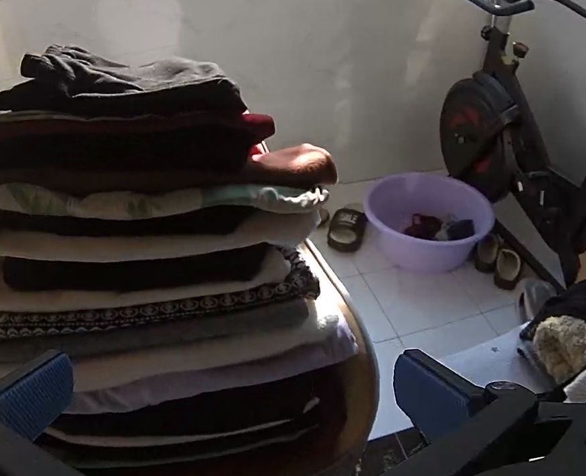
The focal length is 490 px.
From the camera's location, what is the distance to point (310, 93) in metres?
1.88

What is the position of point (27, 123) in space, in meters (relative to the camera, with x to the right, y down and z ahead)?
(-0.299, -0.131, 0.504)

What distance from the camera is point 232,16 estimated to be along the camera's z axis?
164.9cm

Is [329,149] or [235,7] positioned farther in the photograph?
[329,149]

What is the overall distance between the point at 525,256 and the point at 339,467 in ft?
4.10

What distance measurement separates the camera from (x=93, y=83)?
1.761ft

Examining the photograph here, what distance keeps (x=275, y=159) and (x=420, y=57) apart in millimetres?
1552

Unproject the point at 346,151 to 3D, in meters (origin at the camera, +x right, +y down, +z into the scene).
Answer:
(0.222, -0.356, 2.056)

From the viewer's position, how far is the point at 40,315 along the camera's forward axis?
0.53 meters

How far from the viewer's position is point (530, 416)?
8.0 cm

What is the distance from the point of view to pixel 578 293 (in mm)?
685

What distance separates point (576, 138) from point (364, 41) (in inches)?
34.81

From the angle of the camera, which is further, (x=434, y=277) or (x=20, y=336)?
(x=434, y=277)

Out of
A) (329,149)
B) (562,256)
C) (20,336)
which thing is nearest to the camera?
(20,336)

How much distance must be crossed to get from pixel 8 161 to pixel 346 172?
1702 millimetres

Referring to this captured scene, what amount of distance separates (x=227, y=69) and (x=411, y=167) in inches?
36.07

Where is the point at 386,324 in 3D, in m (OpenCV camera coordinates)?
(0.287, 0.261, 1.511)

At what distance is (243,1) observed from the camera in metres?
1.63

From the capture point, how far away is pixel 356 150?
2068 mm

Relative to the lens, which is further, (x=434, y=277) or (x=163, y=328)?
(x=434, y=277)

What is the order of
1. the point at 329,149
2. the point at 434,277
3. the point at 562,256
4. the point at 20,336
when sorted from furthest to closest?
the point at 329,149, the point at 434,277, the point at 562,256, the point at 20,336

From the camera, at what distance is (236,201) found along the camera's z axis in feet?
1.80

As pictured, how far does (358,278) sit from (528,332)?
0.98 m
